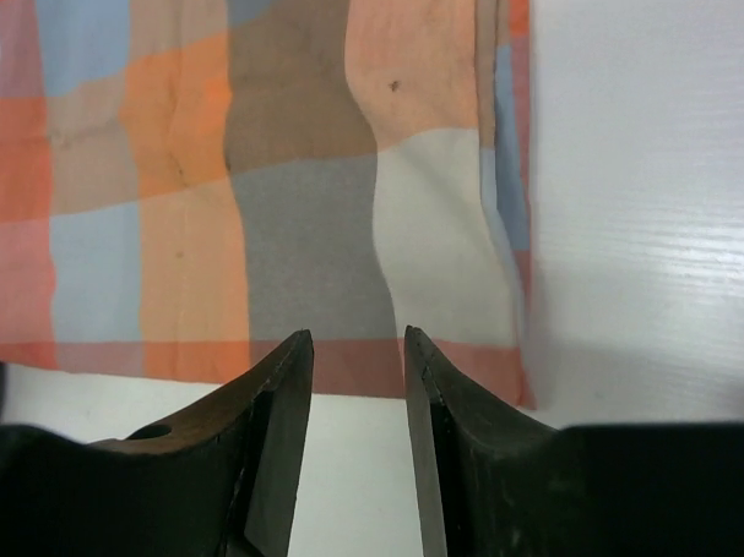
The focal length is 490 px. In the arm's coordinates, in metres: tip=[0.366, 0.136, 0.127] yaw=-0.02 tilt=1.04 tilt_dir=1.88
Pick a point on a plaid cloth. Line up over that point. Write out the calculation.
Plaid cloth: pixel (234, 163)
Where the gripper would land: (463, 328)
Error right in the image: about -0.143 m
Error up in the image: about 0.102 m
Image right, in the arm's axes = (cos(yaw), sin(yaw)) = (cos(-0.02), sin(-0.02)) = (1.000, -0.020)
Image up, in the arm's axes = (-sin(yaw), cos(yaw)) = (0.020, 1.000)
Move = error right * image right + error up * image up = -0.143 * (1.000, -0.020) + 0.102 * (0.020, 1.000) = (-0.141, 0.105) m
Goal = tip + move = (0.366, 0.136) + (-0.141, 0.105) = (0.225, 0.241) m
Distance to move = sqrt((-0.141)^2 + 0.105^2) = 0.176 m
Already lined up (within 0.02 m)? 0.176 >= 0.02, so no
